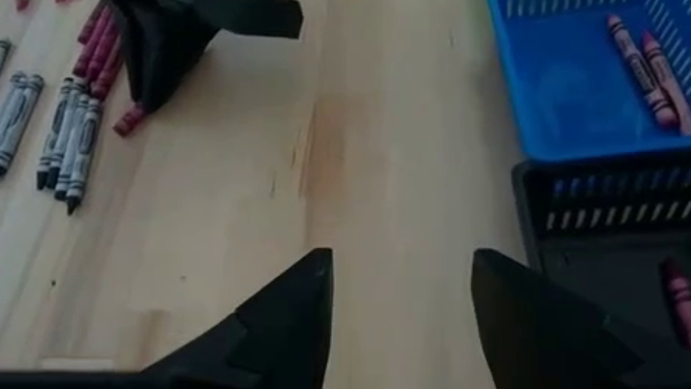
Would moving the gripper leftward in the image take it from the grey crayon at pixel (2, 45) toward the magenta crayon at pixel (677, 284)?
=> no
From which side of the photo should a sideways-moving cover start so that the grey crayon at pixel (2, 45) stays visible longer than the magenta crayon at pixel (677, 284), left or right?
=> right
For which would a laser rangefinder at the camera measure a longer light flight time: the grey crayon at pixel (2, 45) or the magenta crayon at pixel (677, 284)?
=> the grey crayon
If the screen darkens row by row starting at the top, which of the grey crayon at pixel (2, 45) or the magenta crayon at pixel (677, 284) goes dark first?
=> the grey crayon
